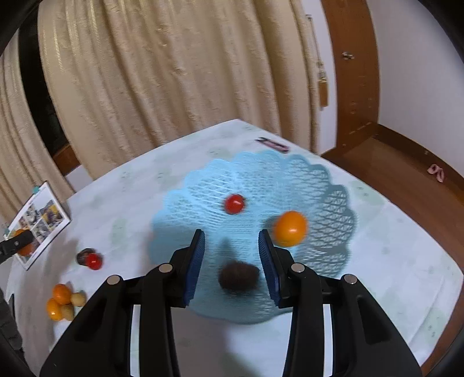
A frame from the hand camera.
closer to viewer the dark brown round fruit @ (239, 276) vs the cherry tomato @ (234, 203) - The dark brown round fruit
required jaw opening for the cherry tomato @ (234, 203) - 1.0 inches
